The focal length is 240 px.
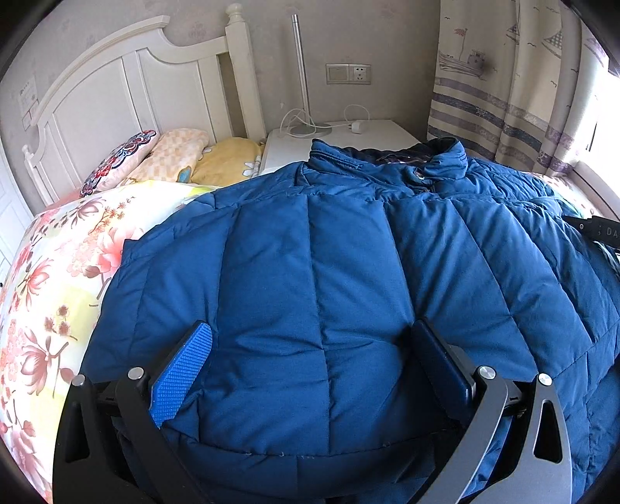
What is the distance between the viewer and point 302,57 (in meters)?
0.64

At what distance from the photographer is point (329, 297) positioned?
0.13 m

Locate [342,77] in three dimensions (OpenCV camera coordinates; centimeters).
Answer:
(11.4, -69.3, 73.0)

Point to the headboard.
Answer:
[127,89]

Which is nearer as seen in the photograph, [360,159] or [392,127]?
[360,159]

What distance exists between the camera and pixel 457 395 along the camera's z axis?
64 mm

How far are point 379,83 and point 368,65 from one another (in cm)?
9.4

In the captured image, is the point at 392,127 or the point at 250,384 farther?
the point at 392,127

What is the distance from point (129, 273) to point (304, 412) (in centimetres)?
17.2

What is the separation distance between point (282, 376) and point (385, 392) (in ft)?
0.16

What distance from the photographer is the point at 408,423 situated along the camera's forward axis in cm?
8.1

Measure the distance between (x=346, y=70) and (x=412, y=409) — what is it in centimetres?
100.5

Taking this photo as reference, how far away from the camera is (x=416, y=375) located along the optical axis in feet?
0.33

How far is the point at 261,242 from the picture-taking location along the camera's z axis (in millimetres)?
162

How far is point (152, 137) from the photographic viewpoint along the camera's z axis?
0.65 m

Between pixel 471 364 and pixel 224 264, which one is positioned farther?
pixel 224 264

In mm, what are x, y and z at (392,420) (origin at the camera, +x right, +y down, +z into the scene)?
(35, 73, 83)

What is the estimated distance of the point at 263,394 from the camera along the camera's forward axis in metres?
0.10
